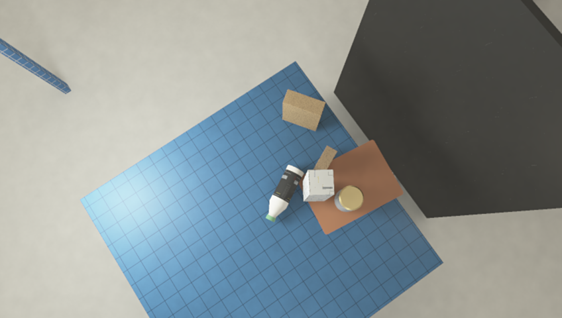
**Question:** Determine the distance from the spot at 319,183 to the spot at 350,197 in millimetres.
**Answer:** 172

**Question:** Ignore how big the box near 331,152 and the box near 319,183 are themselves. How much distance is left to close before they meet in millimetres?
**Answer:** 16

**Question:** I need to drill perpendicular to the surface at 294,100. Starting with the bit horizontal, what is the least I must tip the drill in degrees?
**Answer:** 90

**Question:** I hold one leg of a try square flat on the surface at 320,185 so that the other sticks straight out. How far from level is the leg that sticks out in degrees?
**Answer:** 90

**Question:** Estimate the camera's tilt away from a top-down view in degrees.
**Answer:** 10

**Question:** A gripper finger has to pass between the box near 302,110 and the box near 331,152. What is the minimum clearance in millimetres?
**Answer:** 76

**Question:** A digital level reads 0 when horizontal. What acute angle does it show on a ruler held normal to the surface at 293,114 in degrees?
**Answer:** 0

